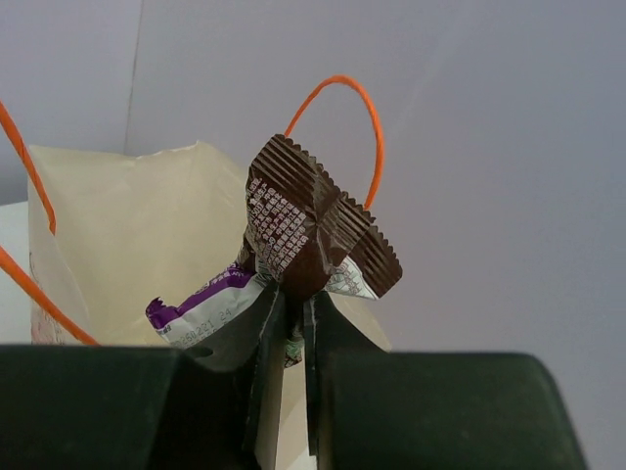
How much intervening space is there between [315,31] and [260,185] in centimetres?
32.1

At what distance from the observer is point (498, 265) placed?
1.092 feet

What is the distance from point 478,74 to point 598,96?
0.273 ft

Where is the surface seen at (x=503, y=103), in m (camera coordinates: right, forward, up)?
(0.148, 0.297, 0.107)

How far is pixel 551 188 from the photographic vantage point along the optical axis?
29.2 centimetres

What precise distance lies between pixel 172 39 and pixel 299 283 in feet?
1.640

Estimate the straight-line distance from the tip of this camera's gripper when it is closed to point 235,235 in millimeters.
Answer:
150

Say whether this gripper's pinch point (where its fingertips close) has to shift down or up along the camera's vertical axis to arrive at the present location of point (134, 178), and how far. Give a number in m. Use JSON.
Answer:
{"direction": "up", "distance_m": 0.057}

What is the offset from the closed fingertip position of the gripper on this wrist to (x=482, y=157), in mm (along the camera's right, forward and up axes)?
(147, 167, 86)

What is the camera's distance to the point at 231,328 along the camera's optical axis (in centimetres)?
9.1

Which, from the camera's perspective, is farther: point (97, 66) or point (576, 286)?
point (97, 66)

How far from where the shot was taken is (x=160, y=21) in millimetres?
497

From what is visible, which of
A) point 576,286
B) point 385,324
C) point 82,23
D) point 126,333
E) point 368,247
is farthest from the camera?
point 82,23

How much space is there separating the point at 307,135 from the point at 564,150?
0.240m

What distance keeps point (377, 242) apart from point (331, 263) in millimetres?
19

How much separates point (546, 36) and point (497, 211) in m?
0.132

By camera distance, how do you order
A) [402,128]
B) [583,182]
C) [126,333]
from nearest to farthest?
1. [583,182]
2. [402,128]
3. [126,333]

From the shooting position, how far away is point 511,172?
0.306 m

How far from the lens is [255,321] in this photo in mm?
97

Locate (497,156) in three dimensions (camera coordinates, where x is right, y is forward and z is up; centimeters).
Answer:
(15.0, 30.9, 6.9)

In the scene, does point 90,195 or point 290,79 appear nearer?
point 90,195

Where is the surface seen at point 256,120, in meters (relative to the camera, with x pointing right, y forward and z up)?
(-0.067, 0.453, 0.142)

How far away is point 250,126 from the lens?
1.514 ft

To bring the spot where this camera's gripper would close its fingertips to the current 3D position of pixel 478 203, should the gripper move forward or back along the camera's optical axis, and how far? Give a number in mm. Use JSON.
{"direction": "forward", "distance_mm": 179}

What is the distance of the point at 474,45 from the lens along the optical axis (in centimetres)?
29.7

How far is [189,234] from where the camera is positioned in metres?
0.313

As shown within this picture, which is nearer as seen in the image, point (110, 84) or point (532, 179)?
point (532, 179)
